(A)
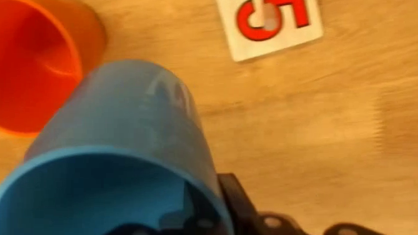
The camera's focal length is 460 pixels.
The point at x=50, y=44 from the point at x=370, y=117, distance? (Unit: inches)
8.7 in

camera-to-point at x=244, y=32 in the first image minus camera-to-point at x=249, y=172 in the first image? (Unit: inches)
-1.8 in

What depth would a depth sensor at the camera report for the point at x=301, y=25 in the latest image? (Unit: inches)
11.6 in

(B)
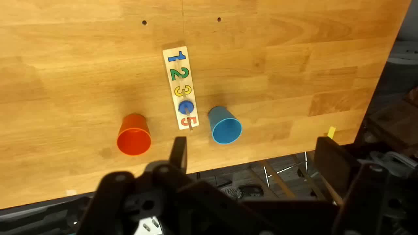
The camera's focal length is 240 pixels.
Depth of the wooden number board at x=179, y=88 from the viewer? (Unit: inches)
22.8 in

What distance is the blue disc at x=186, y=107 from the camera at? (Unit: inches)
23.5 in

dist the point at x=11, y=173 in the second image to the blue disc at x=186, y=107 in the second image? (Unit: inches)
18.0 in

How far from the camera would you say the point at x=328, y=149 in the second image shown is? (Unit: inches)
5.7 in

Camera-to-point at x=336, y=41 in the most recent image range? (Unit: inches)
24.3 in

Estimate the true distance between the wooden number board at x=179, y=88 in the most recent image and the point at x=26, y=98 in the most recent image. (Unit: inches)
12.9 in

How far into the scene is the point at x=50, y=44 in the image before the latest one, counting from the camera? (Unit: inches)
12.4 in

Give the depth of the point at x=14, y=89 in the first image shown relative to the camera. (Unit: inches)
11.3 in

